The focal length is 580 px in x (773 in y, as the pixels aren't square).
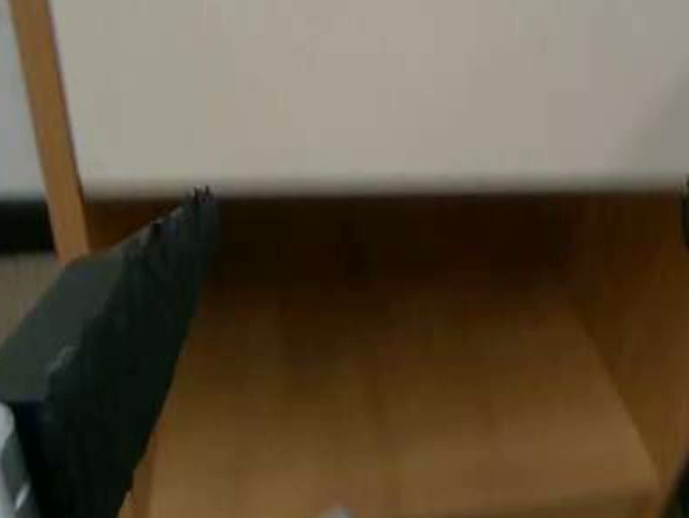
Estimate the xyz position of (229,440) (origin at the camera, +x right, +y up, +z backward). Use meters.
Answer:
(-0.086, -0.104, -0.462)

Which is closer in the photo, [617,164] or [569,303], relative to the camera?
[617,164]

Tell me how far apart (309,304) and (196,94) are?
0.343m

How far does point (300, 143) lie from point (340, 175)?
24 millimetres

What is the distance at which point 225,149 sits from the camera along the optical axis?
24.3 centimetres

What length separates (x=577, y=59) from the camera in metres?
0.237

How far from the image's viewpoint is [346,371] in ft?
1.682

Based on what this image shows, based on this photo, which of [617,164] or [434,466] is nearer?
[617,164]

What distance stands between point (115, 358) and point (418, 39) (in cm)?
17.0

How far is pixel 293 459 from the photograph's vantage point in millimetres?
457

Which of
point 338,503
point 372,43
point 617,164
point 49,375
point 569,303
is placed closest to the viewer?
point 49,375

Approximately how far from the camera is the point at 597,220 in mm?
515

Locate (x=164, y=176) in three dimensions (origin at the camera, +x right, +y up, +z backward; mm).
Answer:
(-73, 26, -246)

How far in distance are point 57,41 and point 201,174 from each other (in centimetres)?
6.3

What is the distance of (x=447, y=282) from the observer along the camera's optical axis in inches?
23.01

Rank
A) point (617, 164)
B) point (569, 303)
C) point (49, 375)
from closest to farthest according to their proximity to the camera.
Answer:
point (49, 375)
point (617, 164)
point (569, 303)

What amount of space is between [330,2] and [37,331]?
0.158 meters

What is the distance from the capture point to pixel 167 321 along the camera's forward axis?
101 millimetres

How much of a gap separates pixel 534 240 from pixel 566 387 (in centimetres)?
14.4

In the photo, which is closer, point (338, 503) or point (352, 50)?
point (352, 50)

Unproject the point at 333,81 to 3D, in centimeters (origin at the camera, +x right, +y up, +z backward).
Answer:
(-0.4, 5.4, -23.1)

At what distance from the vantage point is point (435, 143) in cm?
25.2

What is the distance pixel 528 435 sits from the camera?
0.476 m
